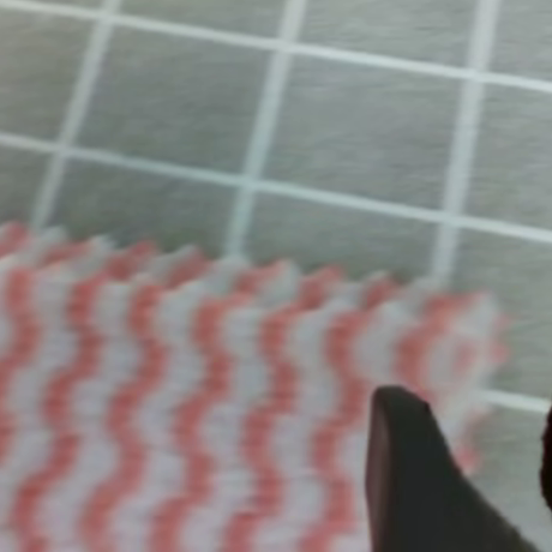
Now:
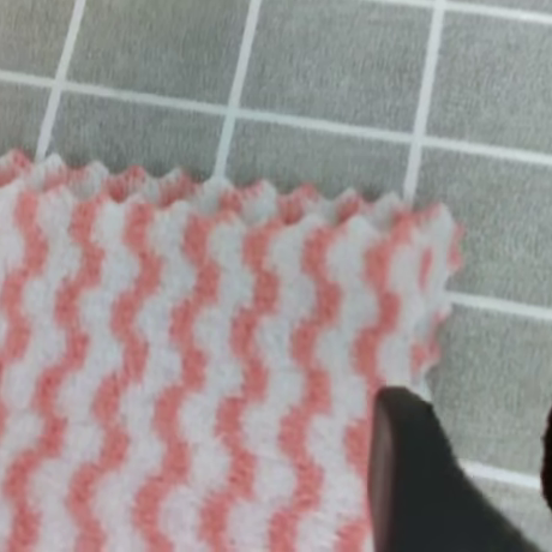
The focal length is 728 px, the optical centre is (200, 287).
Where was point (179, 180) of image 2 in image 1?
[190, 258]
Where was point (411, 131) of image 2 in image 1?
[444, 209]
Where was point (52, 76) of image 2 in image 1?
[55, 140]
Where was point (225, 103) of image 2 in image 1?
[242, 174]
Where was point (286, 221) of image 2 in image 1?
[308, 305]
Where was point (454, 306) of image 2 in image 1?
[496, 406]
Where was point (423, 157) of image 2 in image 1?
[458, 238]
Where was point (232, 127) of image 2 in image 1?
[249, 199]
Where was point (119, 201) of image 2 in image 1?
[124, 279]
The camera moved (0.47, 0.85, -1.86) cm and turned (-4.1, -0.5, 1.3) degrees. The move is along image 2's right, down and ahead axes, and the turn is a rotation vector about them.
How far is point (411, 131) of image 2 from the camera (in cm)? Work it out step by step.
Match in image 1: (444, 209)
Lens distortion: small
Corrected for the turn = (444, 209) rotated by (4.1, 0.5, -1.3) degrees = (451, 150)
Shift in x = 451 − 411 = 40 px
Pixels from centre = 451 − 200 = 251 px
Depth = (focal length × move right − pixels from centre × move ahead) ÷ shift = (728 × 0.47 − 251 × (-1.86)) ÷ 40 = (342.16 − (-466.86)) ÷ 40 = 809.02 ÷ 40 = 20.2 cm
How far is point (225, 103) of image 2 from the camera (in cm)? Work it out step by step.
Match in image 1: (242, 174)
Lens distortion: small
Corrected for the turn = (242, 174) rotated by (4.1, 0.5, -1.3) degrees = (246, 119)
Shift in x = 246 − 225 = 21 px
Pixels from centre = 246 − 200 = 46 px
Depth = (focal length × move right − pixels from centre × move ahead) ÷ shift = (728 × 0.47 − 46 × (-1.86)) ÷ 21 = (342.16 − (-85.56)) ÷ 21 = 427.72 ÷ 21 = 20.4 cm
